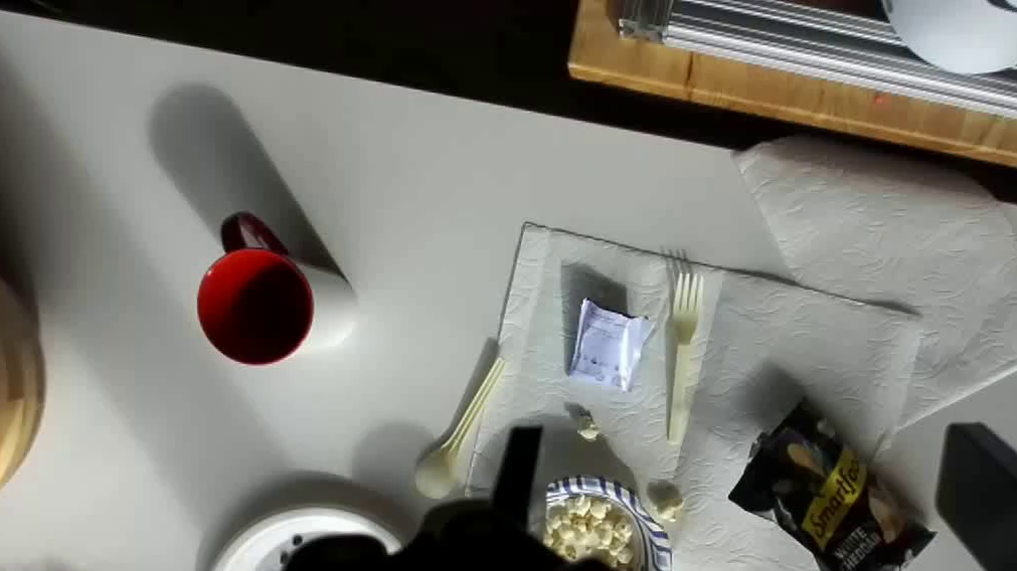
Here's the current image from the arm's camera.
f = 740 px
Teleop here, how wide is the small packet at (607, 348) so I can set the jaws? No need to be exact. 2 in
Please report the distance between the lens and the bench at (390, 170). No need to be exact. 26 in
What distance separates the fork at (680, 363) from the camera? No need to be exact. 26 in
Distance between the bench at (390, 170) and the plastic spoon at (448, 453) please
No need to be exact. 10 in
